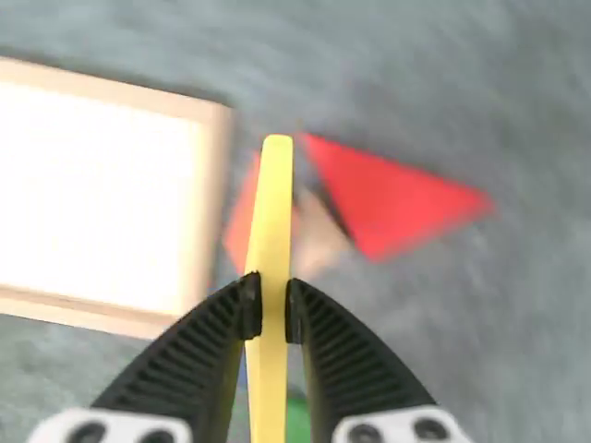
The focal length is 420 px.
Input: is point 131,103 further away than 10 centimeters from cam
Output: Yes.
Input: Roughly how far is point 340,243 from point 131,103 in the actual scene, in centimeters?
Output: Around 11.6 centimeters.
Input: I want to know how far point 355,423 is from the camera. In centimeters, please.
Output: Maybe 7.6 centimeters.
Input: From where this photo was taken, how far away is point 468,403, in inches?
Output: About 9.3 inches.
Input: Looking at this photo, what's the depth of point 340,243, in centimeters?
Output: Around 20.5 centimeters.
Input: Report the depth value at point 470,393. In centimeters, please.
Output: I'd estimate 23.5 centimeters.
